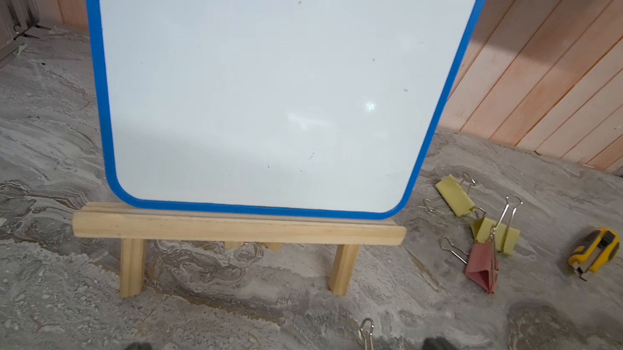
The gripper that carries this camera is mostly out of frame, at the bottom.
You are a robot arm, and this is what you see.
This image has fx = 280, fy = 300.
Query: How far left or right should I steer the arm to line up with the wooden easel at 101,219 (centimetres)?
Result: left 10.8 cm
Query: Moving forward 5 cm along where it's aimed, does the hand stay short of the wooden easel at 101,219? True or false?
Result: true
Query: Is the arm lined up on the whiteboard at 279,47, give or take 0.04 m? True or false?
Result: false
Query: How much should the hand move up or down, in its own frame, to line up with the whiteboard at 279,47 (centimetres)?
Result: up 8.3 cm
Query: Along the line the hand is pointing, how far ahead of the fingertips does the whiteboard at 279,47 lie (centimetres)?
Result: 10.7 cm
